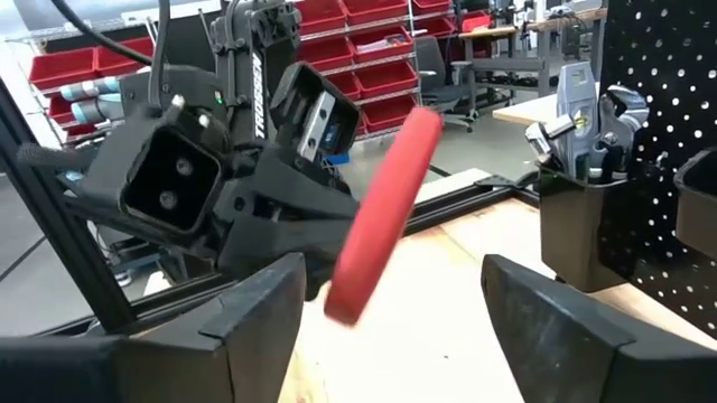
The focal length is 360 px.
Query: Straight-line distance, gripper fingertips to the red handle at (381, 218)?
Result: ~16 mm
